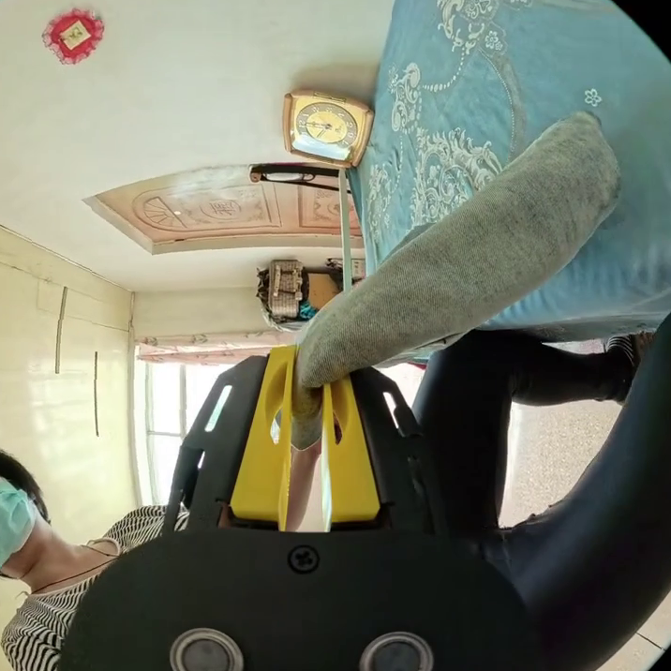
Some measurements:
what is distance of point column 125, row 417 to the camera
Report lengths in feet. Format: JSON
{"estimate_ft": 8.0}
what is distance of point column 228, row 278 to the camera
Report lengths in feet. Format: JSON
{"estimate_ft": 8.2}
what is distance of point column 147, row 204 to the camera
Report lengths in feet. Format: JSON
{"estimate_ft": 4.3}
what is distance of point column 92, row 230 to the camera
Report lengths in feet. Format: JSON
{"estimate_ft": 4.2}
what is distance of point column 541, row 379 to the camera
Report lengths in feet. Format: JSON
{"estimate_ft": 1.3}
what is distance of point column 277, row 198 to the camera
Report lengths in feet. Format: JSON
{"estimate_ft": 4.9}
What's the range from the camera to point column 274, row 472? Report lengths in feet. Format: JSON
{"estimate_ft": 0.2}
